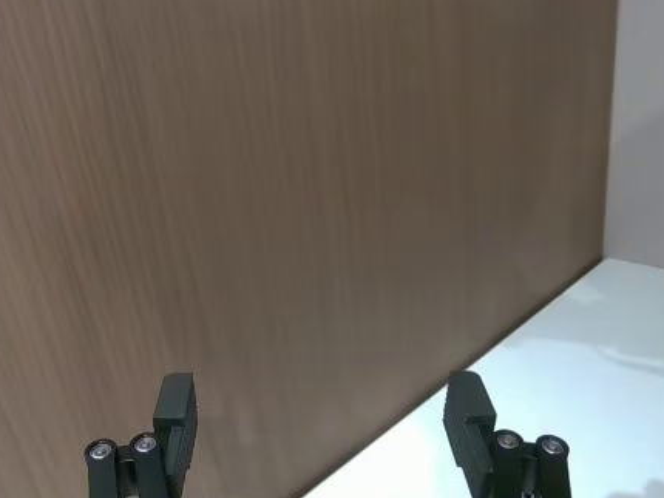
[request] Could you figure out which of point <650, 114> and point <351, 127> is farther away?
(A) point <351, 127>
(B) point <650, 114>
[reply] B
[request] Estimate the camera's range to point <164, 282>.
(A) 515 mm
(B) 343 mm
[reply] B
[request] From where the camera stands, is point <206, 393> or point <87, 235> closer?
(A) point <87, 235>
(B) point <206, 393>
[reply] A
